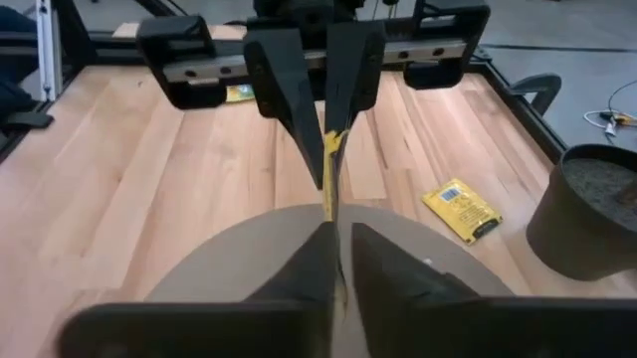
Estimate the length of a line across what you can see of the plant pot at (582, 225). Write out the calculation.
Real span ~ 13.6 cm
Edges: (581, 145), (581, 279)
Span in pixels = 279 - 145 = 134 px
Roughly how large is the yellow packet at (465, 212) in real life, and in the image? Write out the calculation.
Real span ~ 7.2 cm
Edges: (441, 188), (486, 232)
Span in pixels = sqrt((486 - 441)**2 + (232 - 188)**2) = 63 px
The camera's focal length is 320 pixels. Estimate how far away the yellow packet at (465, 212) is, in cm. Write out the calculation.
Depth = focal length * real span / span in pixels = 320 * 7.2 / 63 = 36.6 cm
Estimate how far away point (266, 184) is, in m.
0.394
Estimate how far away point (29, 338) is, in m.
0.264
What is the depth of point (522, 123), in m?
0.514
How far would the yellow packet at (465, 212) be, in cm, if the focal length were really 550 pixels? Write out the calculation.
Depth = focal length * real span / span in pixels = 550 * 7.2 / 63 = 62.9 cm
